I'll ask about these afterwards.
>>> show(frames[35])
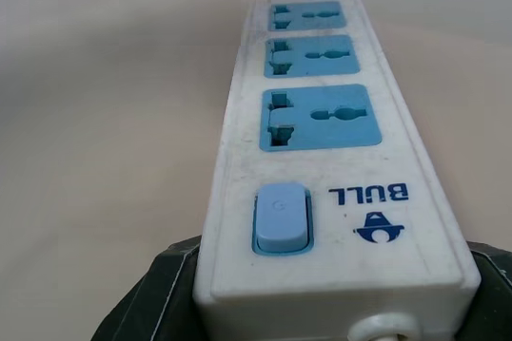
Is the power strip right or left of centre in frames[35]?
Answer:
right
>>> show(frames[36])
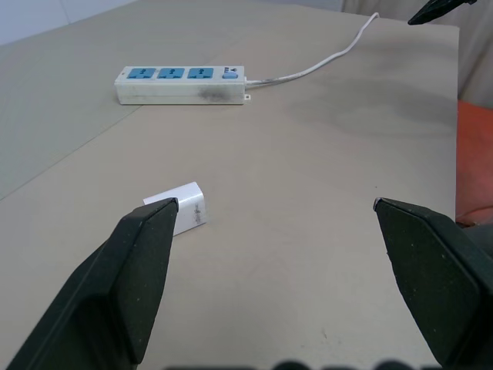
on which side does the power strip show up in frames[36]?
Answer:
left
